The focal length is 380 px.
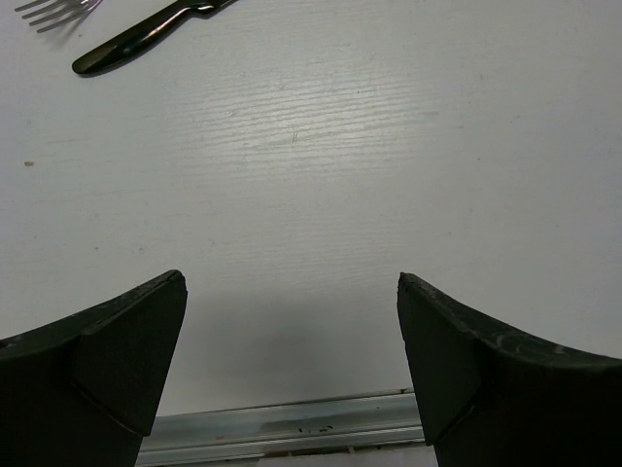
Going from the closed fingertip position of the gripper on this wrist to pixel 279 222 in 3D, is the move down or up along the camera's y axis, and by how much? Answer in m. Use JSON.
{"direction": "up", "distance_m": 0.028}

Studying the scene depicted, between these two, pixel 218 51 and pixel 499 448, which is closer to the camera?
pixel 499 448

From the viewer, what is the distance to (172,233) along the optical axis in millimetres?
289

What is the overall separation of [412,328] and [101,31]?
0.298m

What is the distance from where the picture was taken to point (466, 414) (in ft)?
0.278

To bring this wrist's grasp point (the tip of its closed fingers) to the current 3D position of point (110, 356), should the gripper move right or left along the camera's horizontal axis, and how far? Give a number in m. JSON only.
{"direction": "left", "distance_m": 0.042}

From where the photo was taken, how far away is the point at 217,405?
30.1 centimetres

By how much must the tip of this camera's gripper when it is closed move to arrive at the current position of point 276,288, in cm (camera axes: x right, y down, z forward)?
(-1.5, 2.2, 14.3)

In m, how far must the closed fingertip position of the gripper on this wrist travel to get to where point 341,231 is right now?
0.146

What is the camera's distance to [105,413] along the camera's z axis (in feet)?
0.299

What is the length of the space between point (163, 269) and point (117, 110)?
0.402 ft

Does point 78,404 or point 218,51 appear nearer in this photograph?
point 78,404

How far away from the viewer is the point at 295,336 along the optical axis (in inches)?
11.66

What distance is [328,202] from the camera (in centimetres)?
28.8

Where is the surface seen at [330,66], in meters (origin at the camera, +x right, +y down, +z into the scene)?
(0.020, -0.125, 0.279)

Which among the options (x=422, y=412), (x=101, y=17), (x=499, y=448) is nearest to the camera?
(x=499, y=448)

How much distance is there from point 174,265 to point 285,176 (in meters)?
0.108

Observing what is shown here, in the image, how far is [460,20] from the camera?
27.8 cm

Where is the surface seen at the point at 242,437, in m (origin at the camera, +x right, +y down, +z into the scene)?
(-0.049, 0.161, 0.305)

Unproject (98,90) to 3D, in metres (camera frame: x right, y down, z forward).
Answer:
(-0.152, -0.108, 0.279)

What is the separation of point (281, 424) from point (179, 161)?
22.1cm

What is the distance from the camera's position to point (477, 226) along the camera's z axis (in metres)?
0.290

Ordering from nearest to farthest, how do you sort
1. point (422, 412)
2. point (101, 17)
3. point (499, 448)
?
1. point (499, 448)
2. point (422, 412)
3. point (101, 17)

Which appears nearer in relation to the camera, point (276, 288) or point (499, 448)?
point (499, 448)

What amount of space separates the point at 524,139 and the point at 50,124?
356mm

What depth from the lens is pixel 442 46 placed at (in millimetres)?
279

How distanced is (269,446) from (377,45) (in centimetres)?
32.1
